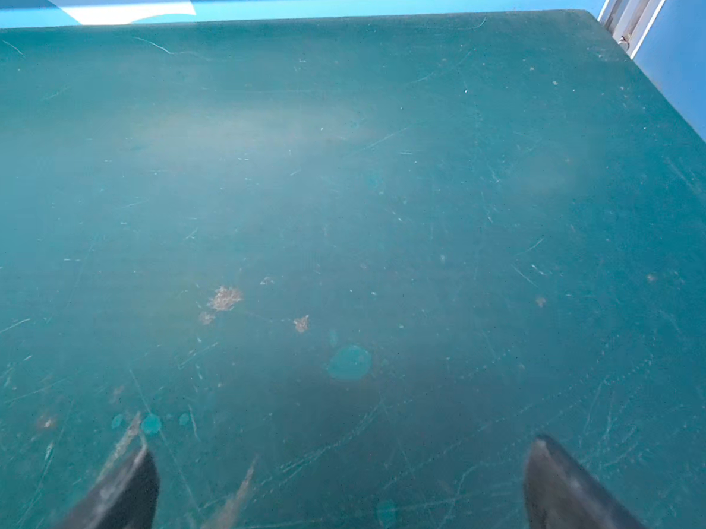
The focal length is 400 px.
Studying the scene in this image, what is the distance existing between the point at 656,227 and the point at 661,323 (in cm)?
6.0

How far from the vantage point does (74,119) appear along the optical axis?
27.0cm

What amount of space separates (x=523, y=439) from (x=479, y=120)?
0.195m

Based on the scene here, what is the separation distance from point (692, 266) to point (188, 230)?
263 millimetres

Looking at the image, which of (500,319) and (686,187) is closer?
(500,319)

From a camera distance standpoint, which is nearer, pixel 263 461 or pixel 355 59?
pixel 263 461

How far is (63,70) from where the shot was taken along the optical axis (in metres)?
0.304

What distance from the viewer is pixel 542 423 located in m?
0.171

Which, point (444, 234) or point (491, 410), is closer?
point (491, 410)

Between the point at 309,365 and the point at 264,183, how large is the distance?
0.113 metres

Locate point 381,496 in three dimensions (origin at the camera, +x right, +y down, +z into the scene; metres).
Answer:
(0.009, 0.079, 0.153)

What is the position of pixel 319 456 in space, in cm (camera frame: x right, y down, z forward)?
(-1.4, 6.9, 15.9)

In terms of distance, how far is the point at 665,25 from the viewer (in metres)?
0.348

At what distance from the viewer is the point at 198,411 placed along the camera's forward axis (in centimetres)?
16.6

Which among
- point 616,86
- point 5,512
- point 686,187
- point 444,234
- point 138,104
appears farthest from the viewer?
point 616,86

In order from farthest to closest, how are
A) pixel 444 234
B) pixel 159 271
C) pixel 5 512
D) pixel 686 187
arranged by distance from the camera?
pixel 686 187, pixel 444 234, pixel 159 271, pixel 5 512

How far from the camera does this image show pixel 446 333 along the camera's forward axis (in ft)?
0.623

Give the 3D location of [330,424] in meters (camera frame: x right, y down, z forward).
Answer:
(-0.010, 0.060, 0.166)

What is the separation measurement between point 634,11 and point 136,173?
43.5 centimetres

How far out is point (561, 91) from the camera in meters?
0.301

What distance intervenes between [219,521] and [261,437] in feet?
0.096

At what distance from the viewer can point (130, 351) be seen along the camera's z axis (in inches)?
7.01

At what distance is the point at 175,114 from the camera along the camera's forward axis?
0.274 m
